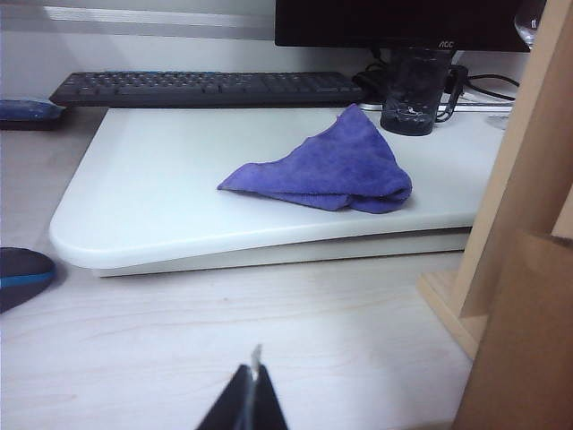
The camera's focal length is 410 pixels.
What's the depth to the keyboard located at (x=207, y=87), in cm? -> 59 cm
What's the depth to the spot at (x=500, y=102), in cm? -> 69 cm
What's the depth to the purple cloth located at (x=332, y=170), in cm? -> 36 cm
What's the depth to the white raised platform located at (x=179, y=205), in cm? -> 36 cm
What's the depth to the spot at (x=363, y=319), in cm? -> 33 cm
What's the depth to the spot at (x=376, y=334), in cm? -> 32 cm
